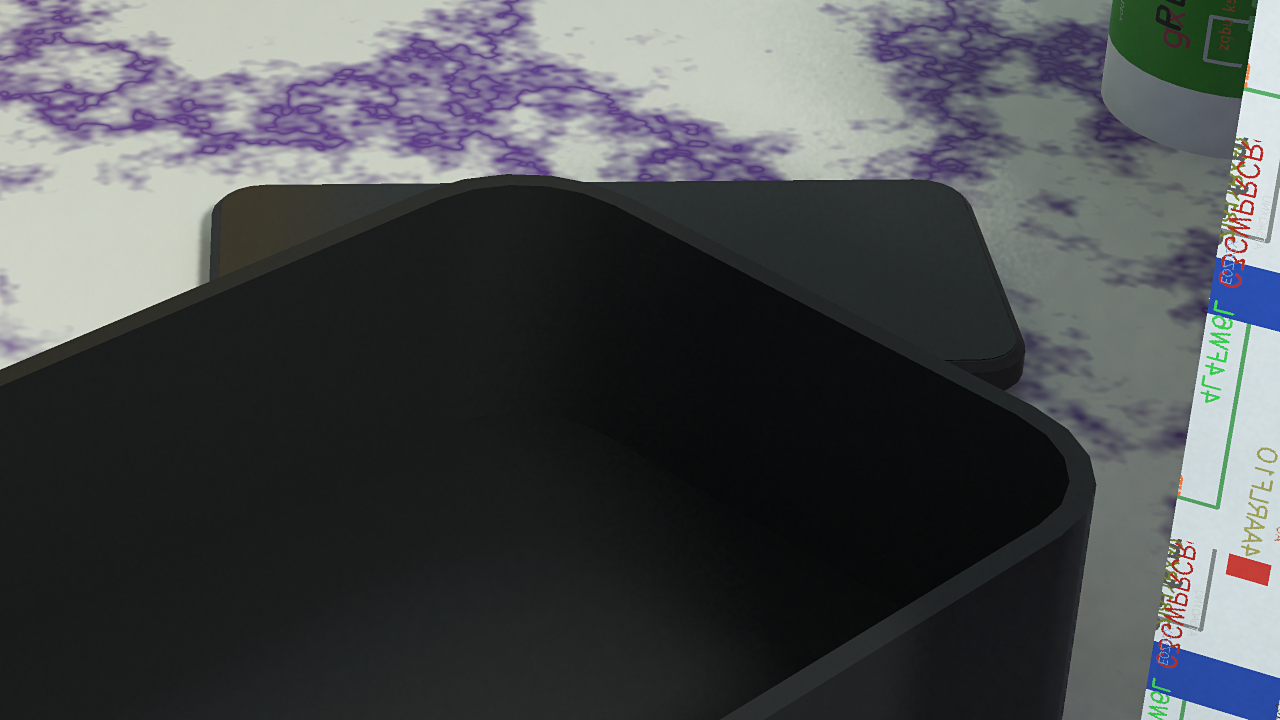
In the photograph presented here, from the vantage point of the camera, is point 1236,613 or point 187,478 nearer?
point 1236,613

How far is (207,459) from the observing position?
529mm

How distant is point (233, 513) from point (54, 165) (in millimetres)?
145

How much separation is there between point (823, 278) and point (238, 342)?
0.138 meters

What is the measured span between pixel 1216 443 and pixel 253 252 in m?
0.292

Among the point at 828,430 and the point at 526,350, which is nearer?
the point at 828,430

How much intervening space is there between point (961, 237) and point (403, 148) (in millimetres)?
124

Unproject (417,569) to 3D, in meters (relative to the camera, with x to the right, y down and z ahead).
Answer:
(-0.038, 0.036, 0.533)

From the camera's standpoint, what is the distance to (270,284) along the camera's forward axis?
0.523 m

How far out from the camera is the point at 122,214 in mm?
639

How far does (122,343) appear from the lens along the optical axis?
1.650ft

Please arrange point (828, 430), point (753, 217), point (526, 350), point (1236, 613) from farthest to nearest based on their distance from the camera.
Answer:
point (753, 217)
point (526, 350)
point (828, 430)
point (1236, 613)

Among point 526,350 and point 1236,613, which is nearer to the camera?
point 1236,613

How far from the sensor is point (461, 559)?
21.09 inches

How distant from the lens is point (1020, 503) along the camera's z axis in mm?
499

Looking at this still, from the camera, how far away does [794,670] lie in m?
0.513

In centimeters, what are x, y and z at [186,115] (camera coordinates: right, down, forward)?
(-9.9, -5.3, 67.8)

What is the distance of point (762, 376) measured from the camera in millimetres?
534

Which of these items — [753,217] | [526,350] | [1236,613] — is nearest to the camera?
[1236,613]

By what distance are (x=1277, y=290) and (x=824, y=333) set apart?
177mm

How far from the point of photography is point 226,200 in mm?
629

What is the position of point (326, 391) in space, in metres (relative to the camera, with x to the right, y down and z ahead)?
(-0.055, 0.006, 0.544)

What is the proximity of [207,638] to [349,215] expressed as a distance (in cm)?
13.6
